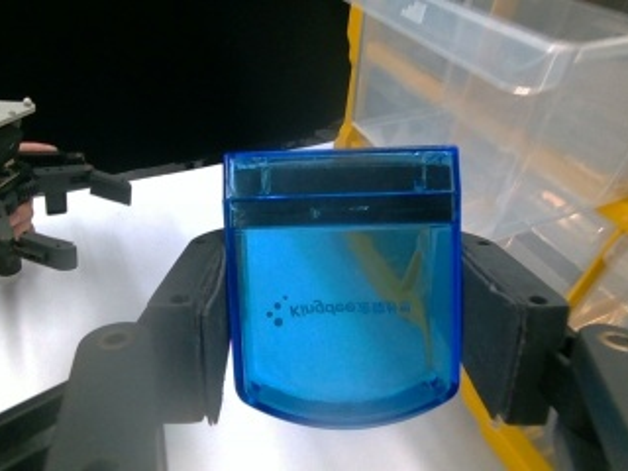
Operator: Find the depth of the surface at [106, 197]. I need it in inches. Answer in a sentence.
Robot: The camera is separated from the surface at [106, 197] by 15.4 inches.
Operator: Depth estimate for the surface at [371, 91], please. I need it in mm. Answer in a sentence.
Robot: The camera sees the surface at [371, 91] at a depth of 352 millimeters.
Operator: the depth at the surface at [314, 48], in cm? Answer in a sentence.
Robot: The camera is separated from the surface at [314, 48] by 100.0 centimeters.
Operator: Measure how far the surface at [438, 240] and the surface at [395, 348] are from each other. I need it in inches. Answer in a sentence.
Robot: The distance of the surface at [438, 240] from the surface at [395, 348] is about 0.9 inches.
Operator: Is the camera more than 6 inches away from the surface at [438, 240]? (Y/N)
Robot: N
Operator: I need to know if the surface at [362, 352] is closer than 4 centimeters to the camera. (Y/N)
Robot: N
